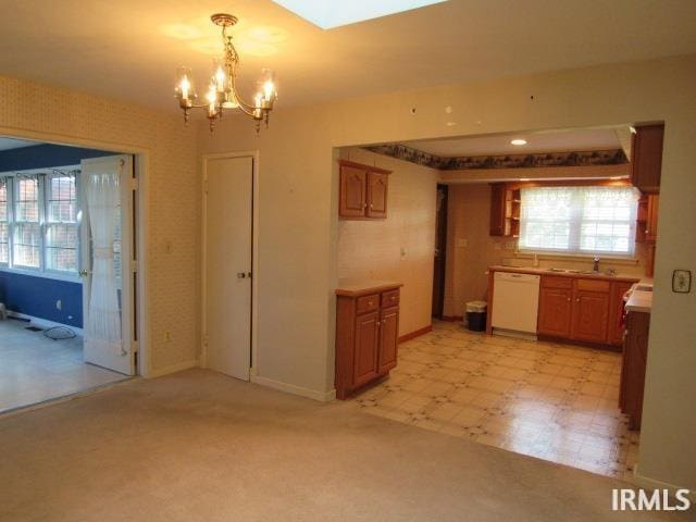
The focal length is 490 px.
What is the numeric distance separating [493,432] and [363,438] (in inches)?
37.4

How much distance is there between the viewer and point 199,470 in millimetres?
2867

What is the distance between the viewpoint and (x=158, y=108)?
14.1 feet

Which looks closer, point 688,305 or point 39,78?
point 688,305

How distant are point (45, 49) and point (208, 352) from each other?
2.93m

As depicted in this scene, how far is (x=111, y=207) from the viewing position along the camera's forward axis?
15.0 ft

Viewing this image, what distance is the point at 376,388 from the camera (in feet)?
14.4

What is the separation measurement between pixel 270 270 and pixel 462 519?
253cm

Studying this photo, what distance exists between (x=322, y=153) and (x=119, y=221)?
2.04 metres

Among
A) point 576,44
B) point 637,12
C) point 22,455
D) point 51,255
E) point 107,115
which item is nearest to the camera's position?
point 637,12

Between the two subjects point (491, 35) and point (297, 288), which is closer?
point (491, 35)

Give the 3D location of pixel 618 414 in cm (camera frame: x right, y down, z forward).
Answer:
(214, 122, 389)

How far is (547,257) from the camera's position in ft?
22.1

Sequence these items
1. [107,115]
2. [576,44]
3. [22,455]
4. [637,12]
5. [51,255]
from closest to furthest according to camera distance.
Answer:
[637,12] < [576,44] < [22,455] < [107,115] < [51,255]

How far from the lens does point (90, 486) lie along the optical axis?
104 inches

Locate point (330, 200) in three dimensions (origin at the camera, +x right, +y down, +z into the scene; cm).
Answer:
(-14, -48, 394)

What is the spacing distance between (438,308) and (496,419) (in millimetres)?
3861

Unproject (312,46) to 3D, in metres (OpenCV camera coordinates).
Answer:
(-0.19, -1.15, 2.64)

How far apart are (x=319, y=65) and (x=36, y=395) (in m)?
3.39

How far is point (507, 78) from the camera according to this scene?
3113 millimetres

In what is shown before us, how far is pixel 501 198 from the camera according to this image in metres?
6.83

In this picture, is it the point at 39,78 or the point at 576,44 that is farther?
the point at 39,78

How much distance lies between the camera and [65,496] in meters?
2.56
